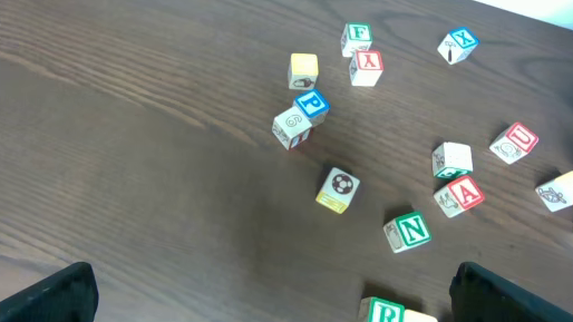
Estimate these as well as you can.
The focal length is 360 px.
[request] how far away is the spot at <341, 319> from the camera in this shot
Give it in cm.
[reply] 33.6 cm.
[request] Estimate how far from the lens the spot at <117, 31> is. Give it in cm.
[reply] The depth is 44.3 cm.
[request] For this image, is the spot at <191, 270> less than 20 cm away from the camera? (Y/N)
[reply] N
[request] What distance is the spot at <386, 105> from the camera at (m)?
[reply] 0.445 m.
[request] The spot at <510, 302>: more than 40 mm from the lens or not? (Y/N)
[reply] Y
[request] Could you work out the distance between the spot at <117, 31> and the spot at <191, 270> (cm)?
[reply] 31.2 cm
